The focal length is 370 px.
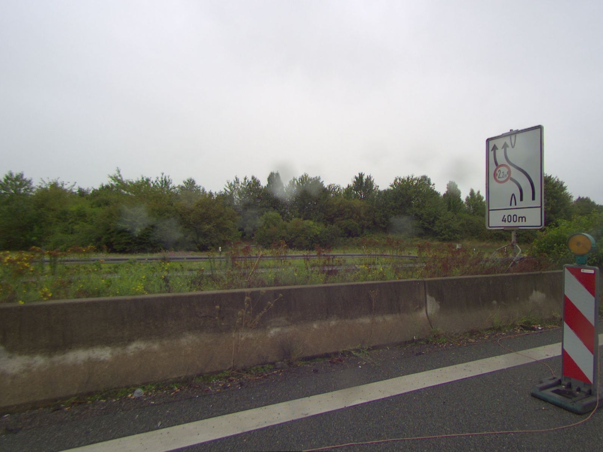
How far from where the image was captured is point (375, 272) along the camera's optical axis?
207 inches

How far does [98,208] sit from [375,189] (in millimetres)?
44356

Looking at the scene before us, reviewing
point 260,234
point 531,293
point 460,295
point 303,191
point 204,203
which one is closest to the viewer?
point 531,293

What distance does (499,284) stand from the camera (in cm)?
621

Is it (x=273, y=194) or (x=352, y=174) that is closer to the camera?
(x=273, y=194)

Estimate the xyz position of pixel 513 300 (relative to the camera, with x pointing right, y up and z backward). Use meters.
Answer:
(3.55, -1.20, -6.27)

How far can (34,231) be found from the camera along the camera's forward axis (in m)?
35.0

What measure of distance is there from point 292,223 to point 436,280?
35.4m

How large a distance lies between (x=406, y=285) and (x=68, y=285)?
427 centimetres

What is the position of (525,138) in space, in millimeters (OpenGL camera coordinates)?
(4669, 1746, -7814)

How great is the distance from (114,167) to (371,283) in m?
37.1

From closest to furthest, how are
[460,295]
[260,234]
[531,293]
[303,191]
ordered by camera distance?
[531,293] < [460,295] < [260,234] < [303,191]

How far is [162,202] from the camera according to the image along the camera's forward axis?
34012mm

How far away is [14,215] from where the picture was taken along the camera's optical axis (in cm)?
3368

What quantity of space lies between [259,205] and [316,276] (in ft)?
200

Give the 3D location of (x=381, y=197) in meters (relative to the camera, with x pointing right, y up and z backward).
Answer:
(13.66, 4.55, -63.20)

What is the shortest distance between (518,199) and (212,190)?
1288 inches

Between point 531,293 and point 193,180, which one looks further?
point 193,180

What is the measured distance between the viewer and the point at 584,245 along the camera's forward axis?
7.75 meters

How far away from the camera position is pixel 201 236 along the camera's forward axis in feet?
115

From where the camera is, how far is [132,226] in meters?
31.3

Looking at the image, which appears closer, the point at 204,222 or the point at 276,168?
the point at 204,222

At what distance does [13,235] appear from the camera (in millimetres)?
36669
